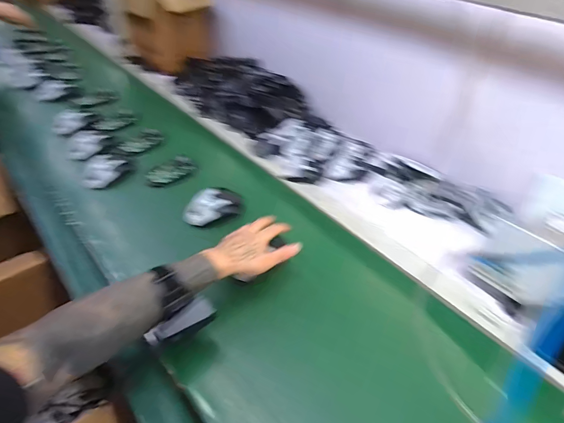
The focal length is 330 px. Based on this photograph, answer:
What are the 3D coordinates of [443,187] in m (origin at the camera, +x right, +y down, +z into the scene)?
(0.362, -0.053, 0.733)

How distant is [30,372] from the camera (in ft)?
0.954

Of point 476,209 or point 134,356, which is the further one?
point 476,209

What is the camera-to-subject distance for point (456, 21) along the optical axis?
612 millimetres

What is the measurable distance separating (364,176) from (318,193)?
0.140 m

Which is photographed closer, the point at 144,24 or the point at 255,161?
the point at 255,161

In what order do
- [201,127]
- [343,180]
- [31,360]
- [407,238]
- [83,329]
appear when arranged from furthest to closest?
[201,127], [343,180], [407,238], [83,329], [31,360]

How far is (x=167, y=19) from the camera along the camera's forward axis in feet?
3.635

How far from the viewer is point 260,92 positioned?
94.5cm

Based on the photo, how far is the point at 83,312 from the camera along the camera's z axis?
13.36 inches

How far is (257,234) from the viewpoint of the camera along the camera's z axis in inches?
21.30

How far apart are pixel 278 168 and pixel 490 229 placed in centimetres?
47.0

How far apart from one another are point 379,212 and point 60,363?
598 millimetres

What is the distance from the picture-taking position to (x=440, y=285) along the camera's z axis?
23.10 inches

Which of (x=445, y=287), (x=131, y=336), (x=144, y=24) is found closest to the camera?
(x=131, y=336)

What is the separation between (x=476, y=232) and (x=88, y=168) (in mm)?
822

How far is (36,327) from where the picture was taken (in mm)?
323

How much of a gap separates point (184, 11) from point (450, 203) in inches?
40.77

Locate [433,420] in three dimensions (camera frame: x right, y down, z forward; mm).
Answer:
(206, 284, 445)

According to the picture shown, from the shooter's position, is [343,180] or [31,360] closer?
[31,360]

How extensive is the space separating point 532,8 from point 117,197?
85.3 cm

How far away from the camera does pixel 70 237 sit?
2.078ft

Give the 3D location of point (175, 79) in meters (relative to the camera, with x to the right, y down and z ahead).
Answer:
(-0.386, -0.478, 1.185)
